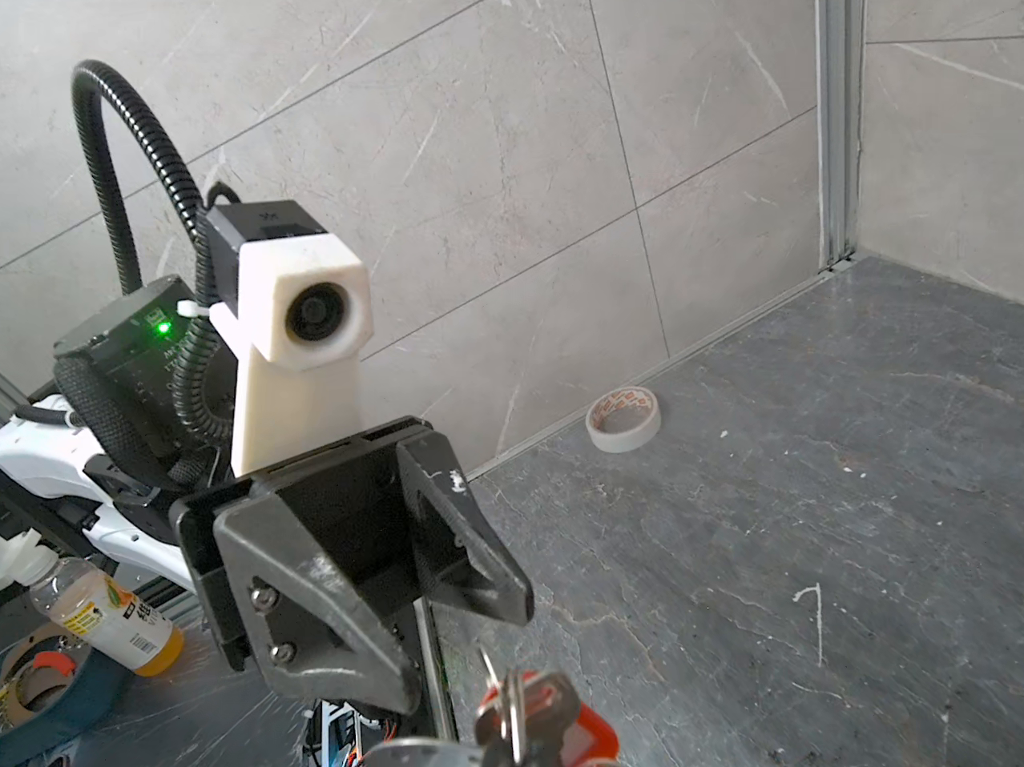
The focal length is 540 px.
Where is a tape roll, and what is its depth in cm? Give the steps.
Location: (623, 421)
Edge pixels: (588, 432), (659, 408)
Apparent size = sqrt((659 - 588)^2 + (432 - 408)^2) = 75 px
Physical size ≈ 9.2 cm
Distance from the camera = focal length * physical size / apparent size = 540 * 9.2 / 75 = 66.2 cm
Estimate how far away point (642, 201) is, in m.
0.693
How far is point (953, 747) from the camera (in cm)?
34.7
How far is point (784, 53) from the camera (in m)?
0.655
